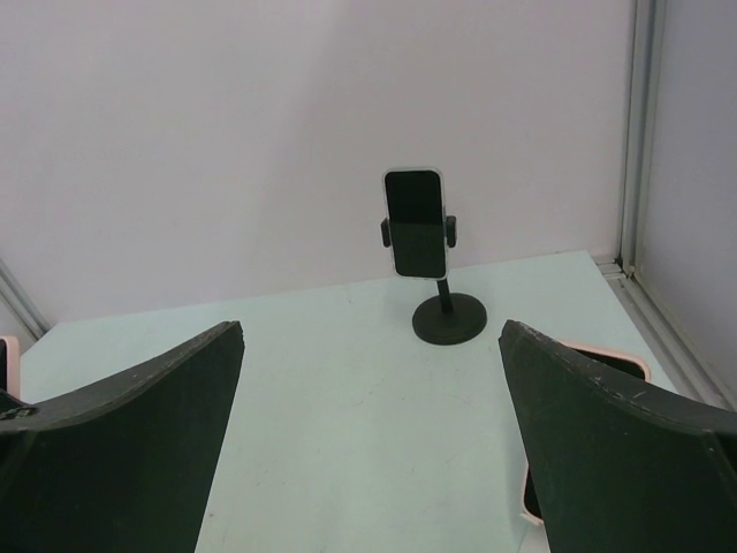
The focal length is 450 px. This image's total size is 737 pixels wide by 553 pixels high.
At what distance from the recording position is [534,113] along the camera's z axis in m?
0.660

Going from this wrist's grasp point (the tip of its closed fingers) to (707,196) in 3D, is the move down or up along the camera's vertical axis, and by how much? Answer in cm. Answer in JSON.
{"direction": "up", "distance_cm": 11.5}

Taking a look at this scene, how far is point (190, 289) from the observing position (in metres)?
0.890

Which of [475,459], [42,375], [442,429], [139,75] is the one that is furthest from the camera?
[42,375]

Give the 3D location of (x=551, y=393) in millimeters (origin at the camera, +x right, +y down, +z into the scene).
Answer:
(42, 27, 107)

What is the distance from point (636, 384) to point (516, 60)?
64.4cm

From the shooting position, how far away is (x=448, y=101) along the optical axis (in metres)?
0.663

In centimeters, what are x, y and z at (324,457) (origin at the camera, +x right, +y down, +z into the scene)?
(-5.7, 20.6, 52.1)

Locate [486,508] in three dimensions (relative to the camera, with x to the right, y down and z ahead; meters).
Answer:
(0.109, 0.220, 0.430)

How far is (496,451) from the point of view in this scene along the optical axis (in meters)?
0.480

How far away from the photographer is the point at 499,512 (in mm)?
424

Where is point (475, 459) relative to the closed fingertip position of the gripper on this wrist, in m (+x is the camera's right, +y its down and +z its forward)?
(0.109, 0.174, 0.328)

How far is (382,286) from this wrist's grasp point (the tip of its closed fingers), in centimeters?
66.3

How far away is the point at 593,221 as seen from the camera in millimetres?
742

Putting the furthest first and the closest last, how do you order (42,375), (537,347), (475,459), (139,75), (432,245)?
(42,375) > (139,75) > (432,245) > (475,459) > (537,347)

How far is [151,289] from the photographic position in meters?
0.899

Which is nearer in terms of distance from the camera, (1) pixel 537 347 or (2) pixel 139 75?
(1) pixel 537 347

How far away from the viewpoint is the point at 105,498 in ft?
0.248

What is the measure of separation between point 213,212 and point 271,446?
0.432 meters

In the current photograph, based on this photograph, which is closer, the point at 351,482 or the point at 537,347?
the point at 537,347

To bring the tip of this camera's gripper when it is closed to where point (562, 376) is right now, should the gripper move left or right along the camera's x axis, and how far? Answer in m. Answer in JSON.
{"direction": "right", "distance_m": 0.044}

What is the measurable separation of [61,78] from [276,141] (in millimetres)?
344

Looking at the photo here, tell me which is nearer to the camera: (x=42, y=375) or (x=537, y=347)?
(x=537, y=347)

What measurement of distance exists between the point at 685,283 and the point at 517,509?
393 mm

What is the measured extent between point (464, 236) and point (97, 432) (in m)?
0.738

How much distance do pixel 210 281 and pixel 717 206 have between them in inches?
31.67

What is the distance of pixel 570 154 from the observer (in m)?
0.688
